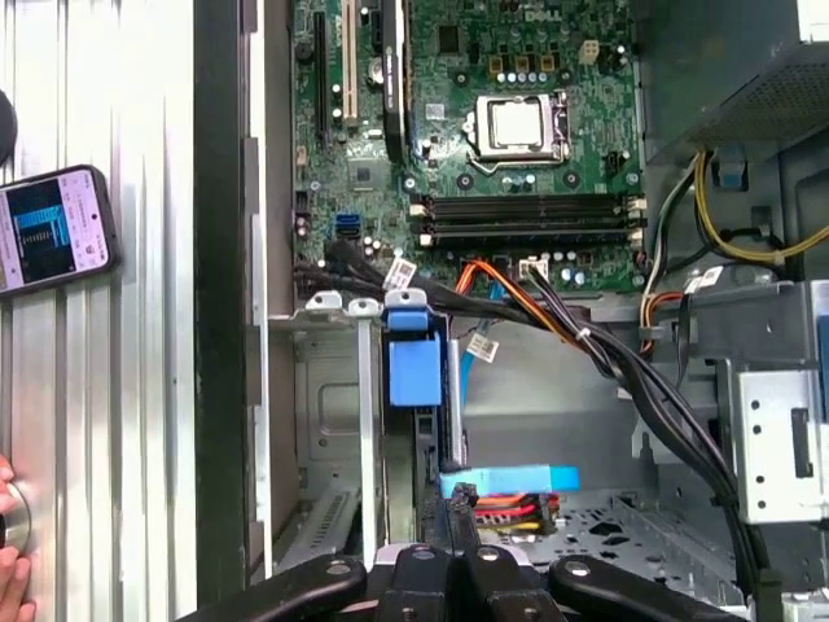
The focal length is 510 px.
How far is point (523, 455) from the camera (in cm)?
36.4
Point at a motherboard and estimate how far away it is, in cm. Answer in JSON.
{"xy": [464, 128], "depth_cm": 35.7}
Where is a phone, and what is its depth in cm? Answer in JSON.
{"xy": [58, 240], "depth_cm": 35.8}
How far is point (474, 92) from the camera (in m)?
0.36
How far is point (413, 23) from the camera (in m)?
0.36
